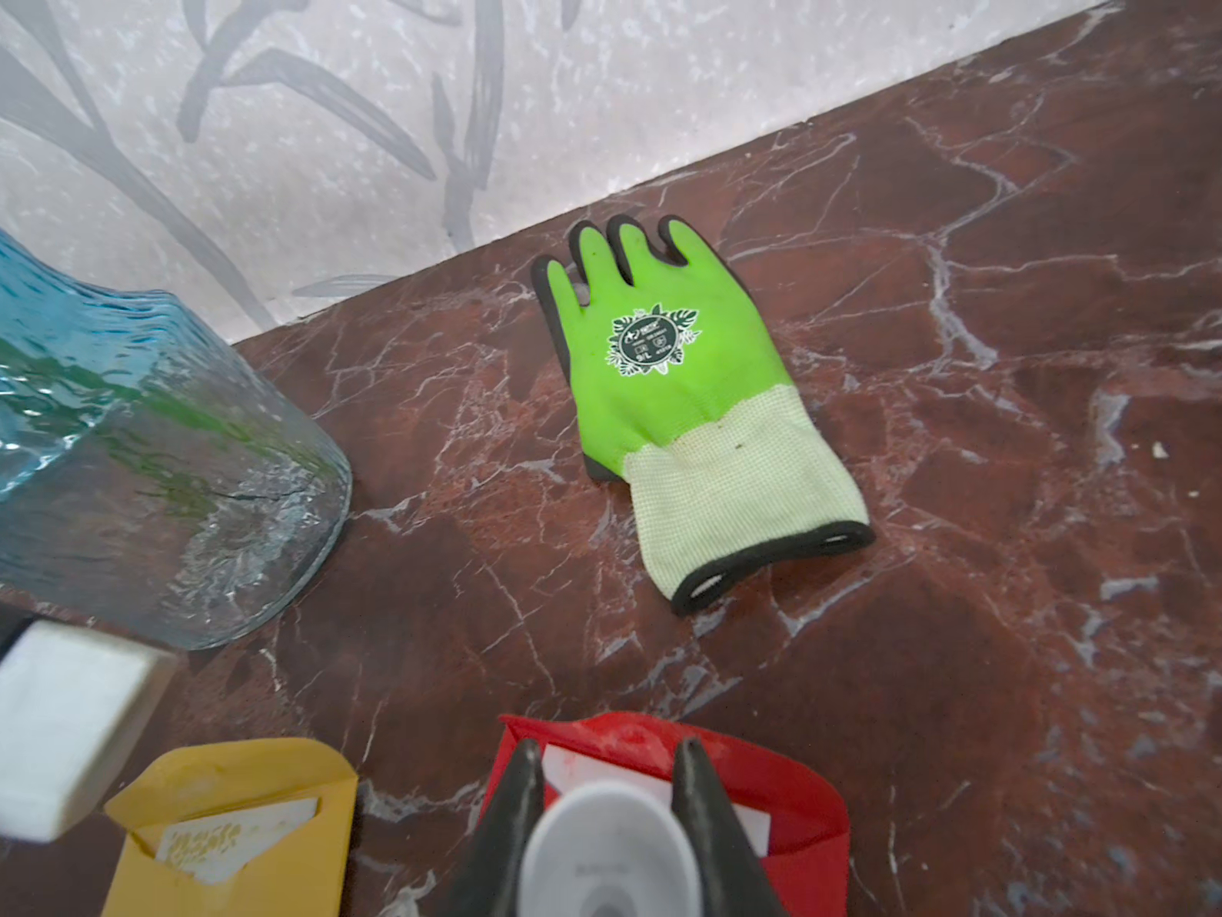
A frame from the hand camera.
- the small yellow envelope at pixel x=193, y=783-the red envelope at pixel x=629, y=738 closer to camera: the red envelope
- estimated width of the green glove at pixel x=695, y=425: 9.3 centimetres
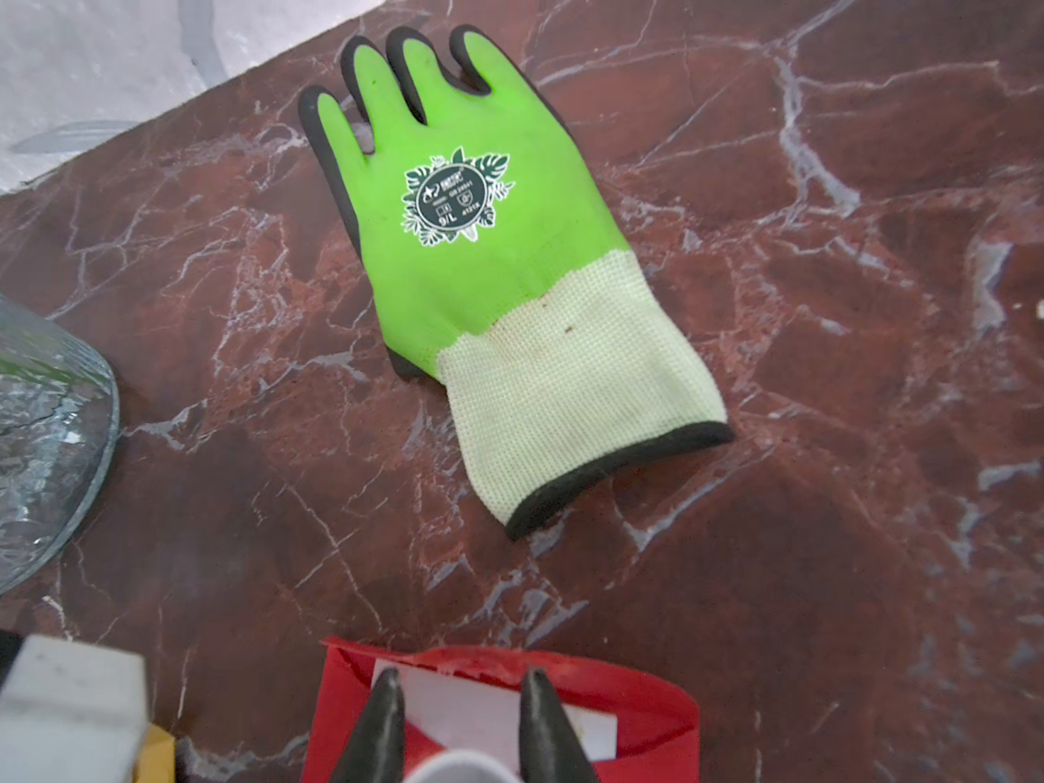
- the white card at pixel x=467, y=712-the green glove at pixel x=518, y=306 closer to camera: the white card
